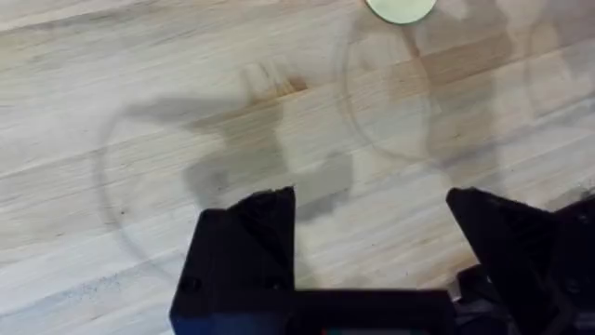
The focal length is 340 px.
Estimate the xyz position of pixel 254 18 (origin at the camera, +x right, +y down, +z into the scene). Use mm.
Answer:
(-48, -179, 398)

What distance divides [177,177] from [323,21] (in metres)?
0.258

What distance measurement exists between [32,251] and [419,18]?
535 millimetres

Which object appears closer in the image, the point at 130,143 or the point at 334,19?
the point at 130,143

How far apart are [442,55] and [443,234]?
0.251 meters

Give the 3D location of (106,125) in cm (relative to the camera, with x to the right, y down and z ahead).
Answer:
(-20.7, -5.0, 37.2)

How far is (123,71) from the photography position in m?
0.370

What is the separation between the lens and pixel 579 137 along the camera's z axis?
0.534 meters

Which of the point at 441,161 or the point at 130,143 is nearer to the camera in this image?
the point at 130,143

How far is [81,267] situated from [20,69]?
0.219 meters

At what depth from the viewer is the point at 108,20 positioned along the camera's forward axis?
362 millimetres

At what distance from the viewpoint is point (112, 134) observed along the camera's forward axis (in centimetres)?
37.4

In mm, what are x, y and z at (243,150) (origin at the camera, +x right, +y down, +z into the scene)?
(-63, -25, 410)

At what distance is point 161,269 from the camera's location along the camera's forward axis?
401mm

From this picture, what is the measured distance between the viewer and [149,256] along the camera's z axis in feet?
1.301

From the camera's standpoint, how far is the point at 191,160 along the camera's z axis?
1.303 ft

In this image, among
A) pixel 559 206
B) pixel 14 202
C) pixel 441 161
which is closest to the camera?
pixel 14 202

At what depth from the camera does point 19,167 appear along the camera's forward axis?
0.356 metres

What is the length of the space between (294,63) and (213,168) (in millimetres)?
161

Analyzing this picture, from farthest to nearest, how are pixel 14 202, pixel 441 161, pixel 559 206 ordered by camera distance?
pixel 559 206 > pixel 441 161 > pixel 14 202

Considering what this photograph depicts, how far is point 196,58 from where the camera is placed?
38.7cm

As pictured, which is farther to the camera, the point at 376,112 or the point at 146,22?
the point at 376,112

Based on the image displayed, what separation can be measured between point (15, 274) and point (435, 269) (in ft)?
1.718
